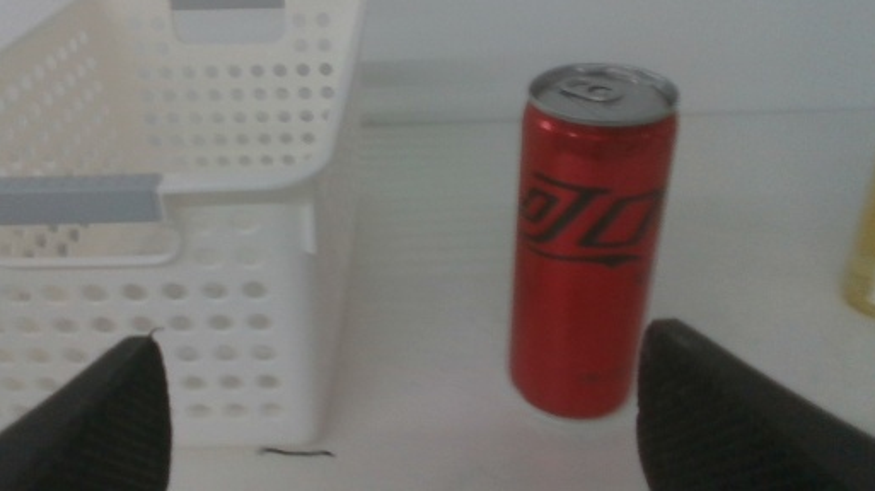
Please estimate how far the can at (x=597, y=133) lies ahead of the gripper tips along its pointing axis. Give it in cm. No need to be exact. Roughly 15 cm.
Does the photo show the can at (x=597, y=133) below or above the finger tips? Above.
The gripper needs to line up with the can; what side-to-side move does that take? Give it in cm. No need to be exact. Right: 7 cm.
